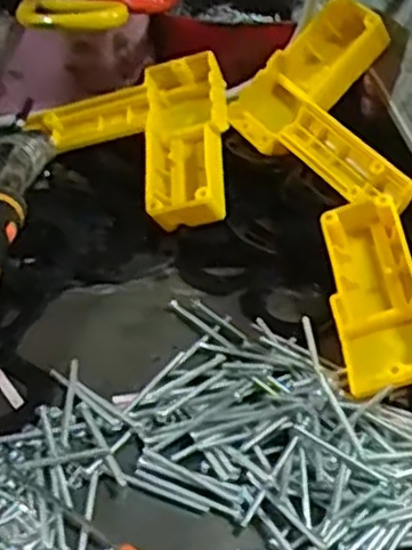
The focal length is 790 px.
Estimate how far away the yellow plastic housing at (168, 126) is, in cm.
53.2
